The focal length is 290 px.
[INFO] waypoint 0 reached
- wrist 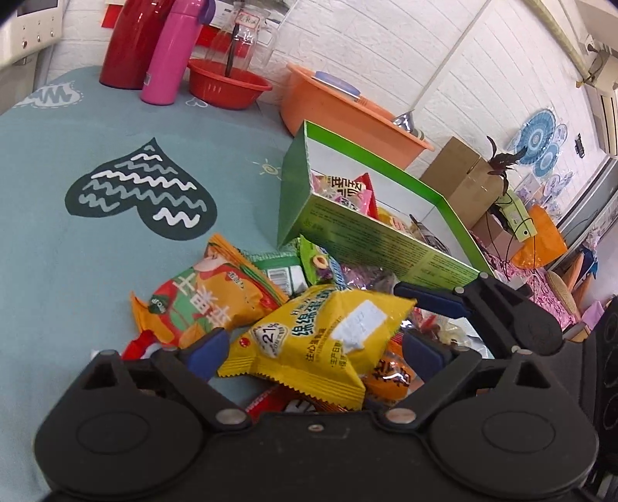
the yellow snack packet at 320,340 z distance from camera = 128 mm
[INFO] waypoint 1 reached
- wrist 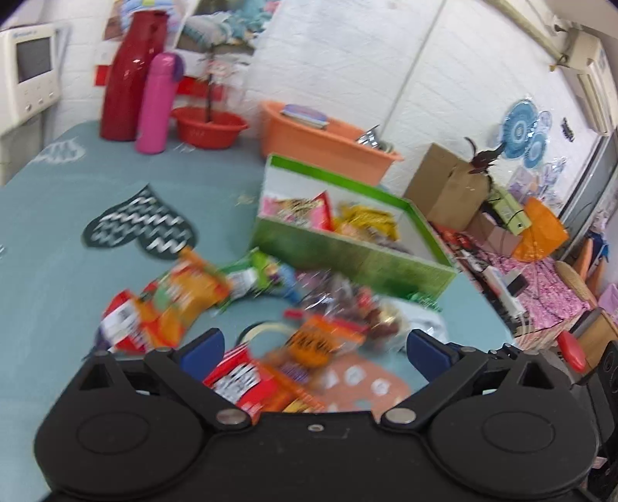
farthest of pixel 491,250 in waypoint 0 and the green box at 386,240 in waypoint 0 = pixel 491,250 in waypoint 0
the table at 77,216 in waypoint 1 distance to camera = 257 mm
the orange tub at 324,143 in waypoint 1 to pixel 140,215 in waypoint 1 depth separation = 194 mm
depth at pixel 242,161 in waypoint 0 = 335 mm
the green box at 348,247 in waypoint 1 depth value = 306 mm
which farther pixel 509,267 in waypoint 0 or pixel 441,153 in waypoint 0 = pixel 509,267 in waypoint 0
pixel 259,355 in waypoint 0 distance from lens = 142 mm
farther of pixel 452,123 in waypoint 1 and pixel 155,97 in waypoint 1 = pixel 452,123 in waypoint 1
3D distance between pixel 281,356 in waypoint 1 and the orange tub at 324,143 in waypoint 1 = 411 mm
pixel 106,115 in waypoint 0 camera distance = 264 mm
